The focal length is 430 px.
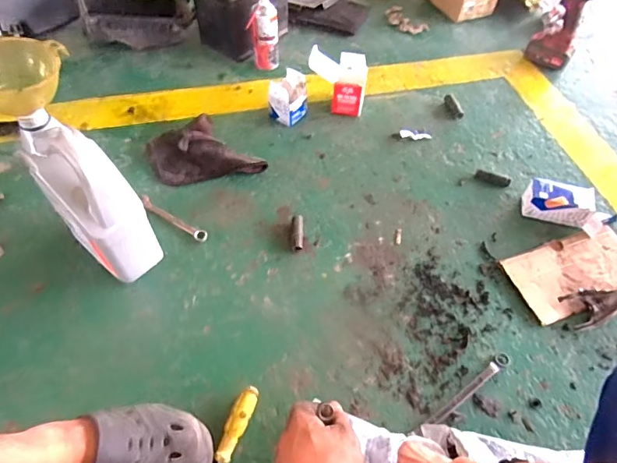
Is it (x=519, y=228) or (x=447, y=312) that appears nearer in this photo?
(x=447, y=312)

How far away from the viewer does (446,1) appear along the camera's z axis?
1.360 meters

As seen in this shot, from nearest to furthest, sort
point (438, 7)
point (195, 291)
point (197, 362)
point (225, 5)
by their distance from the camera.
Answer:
point (197, 362) → point (195, 291) → point (225, 5) → point (438, 7)

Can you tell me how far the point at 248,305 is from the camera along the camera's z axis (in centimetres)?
81.8

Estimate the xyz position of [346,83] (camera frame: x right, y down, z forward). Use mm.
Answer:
(90, -354, 1038)

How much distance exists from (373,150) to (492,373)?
0.566m

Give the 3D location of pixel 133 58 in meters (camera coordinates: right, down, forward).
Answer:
(-0.489, -0.485, 1.214)

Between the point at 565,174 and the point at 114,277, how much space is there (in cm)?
101.6

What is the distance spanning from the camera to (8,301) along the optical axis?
0.811 metres

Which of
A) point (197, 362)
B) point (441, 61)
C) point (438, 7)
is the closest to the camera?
point (197, 362)

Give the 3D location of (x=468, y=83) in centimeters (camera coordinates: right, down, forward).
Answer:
(44.7, -41.4, 121.1)

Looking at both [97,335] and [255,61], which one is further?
[255,61]

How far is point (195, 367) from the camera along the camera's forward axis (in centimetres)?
75.0

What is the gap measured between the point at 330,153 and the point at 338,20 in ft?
1.710

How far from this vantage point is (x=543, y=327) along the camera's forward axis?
0.804m

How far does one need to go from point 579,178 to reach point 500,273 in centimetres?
35.0

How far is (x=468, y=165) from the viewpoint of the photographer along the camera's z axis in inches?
40.35

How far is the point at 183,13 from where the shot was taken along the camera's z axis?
1.227 metres

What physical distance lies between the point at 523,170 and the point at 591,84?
0.420 metres

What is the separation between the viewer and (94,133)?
1057 millimetres

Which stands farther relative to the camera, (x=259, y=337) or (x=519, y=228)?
(x=519, y=228)

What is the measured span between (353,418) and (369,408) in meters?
0.058

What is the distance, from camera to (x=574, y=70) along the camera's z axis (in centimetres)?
121.8
